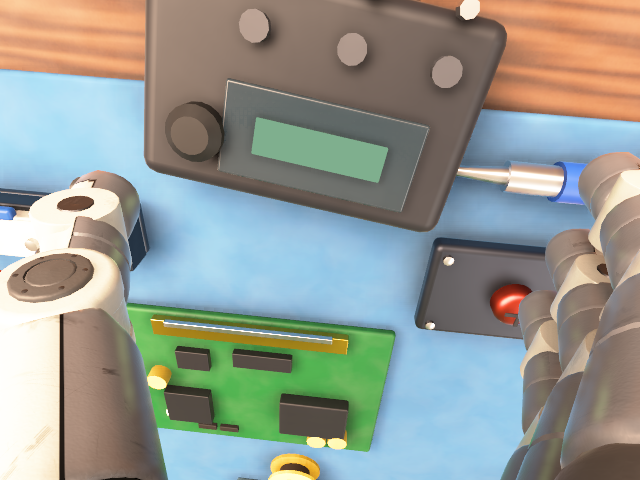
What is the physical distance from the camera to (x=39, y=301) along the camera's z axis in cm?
9.0

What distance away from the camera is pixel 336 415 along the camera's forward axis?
17.00 inches

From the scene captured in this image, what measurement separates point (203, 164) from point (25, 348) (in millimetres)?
190

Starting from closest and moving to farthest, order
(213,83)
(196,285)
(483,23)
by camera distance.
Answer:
(483,23)
(213,83)
(196,285)

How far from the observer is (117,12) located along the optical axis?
0.883 ft

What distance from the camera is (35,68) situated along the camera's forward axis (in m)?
0.294

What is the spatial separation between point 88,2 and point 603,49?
1.101 ft

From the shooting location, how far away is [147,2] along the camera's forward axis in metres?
0.220

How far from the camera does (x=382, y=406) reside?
0.455 meters

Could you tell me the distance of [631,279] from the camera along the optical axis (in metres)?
0.079

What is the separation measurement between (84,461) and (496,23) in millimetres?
248

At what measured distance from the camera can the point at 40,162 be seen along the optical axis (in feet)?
1.068

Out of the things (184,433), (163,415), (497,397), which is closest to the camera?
(497,397)

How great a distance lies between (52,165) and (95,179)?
227 millimetres

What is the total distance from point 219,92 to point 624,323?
22.4 centimetres

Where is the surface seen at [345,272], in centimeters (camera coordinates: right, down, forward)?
(2.3, 2.9, 35.9)

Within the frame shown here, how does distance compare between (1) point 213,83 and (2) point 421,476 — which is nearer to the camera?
(1) point 213,83

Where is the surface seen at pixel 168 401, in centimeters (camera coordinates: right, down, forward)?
(-16.8, 17.9, 44.8)

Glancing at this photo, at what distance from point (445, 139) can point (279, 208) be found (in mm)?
145

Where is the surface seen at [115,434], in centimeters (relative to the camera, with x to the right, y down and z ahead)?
(-3.5, 3.3, 6.9)

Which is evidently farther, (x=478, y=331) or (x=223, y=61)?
(x=478, y=331)

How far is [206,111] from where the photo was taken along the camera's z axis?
23.0 cm

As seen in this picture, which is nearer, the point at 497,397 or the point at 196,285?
the point at 196,285
